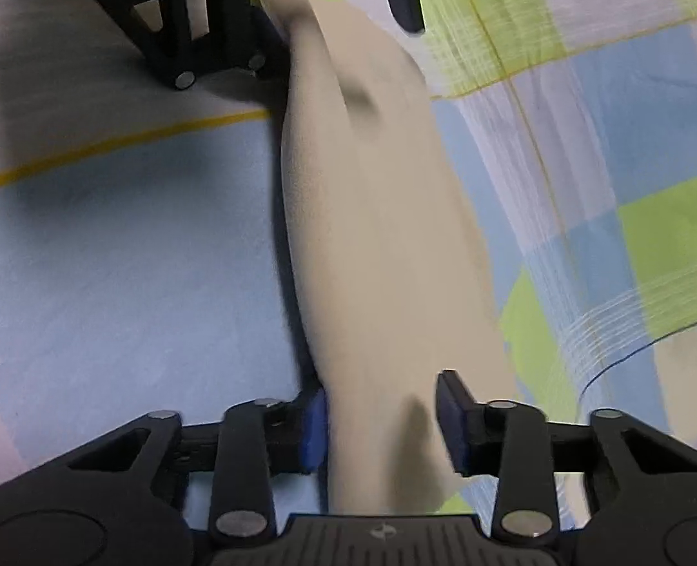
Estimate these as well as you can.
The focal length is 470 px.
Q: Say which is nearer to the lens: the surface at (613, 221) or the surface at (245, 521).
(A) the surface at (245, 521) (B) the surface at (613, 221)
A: (A)
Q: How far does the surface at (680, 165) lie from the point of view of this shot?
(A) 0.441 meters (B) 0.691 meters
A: (A)
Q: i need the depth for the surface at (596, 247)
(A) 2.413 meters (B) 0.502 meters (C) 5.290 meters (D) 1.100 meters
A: (B)
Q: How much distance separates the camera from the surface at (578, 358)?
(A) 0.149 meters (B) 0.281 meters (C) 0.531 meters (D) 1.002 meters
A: (C)
